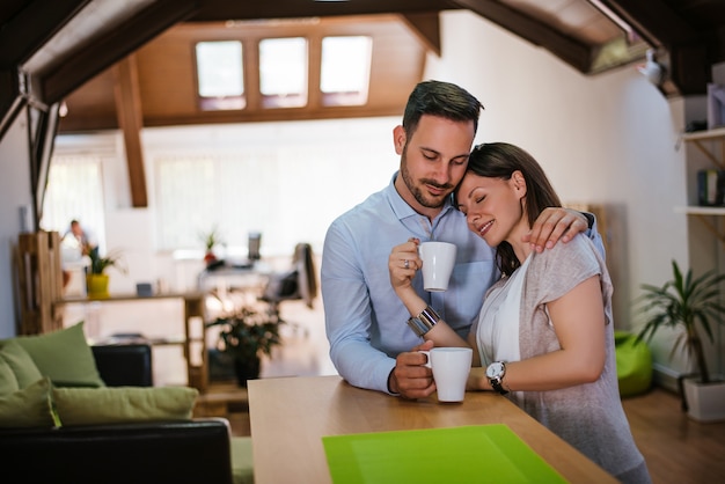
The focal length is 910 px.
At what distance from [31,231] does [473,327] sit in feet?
17.6

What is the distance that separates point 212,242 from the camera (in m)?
9.56

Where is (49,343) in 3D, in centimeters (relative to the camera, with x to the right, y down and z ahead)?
(-155, 50, 448)

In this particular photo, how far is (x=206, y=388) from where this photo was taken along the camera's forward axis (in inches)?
249

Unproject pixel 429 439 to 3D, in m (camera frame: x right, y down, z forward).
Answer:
(0.11, 0.34, 1.56)

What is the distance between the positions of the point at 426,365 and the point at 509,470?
443mm

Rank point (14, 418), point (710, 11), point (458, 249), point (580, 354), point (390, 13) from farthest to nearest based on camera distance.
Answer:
point (390, 13) > point (710, 11) > point (14, 418) > point (458, 249) > point (580, 354)

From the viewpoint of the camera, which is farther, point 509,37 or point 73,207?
point 73,207

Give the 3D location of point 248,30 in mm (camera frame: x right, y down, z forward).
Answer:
(-1388, -2571, 11023)

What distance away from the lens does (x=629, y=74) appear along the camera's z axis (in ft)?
20.6

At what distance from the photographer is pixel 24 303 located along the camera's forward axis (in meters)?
6.20

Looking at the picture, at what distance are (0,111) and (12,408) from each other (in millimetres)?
3161

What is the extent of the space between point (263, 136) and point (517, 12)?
6.41 meters

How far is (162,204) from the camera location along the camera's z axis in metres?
13.0

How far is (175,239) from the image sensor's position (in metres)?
12.9

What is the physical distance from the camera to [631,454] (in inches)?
72.9

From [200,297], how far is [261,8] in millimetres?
2592

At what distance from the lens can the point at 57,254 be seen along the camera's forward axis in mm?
6586

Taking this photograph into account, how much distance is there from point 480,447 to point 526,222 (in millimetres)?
659

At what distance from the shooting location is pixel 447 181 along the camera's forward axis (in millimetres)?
2014

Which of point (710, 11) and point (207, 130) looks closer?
point (710, 11)

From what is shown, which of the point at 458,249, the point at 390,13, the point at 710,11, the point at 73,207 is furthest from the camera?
the point at 73,207

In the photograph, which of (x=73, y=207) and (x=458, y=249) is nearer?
(x=458, y=249)
